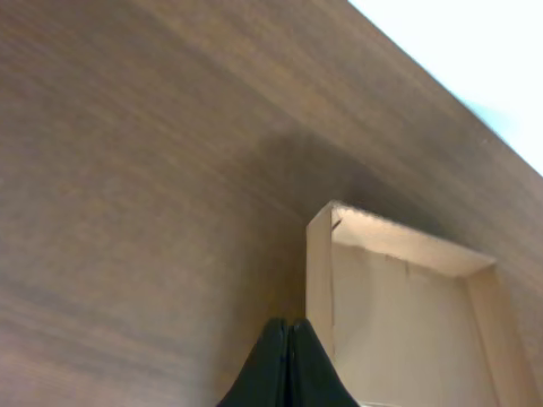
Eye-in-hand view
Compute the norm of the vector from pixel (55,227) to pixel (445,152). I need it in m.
0.405 m.
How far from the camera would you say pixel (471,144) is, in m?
0.443 m.
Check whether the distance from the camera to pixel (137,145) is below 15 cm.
No.
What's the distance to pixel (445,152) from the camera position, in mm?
427 mm.
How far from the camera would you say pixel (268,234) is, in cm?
34.5 cm.
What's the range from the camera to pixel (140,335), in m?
0.303 m.
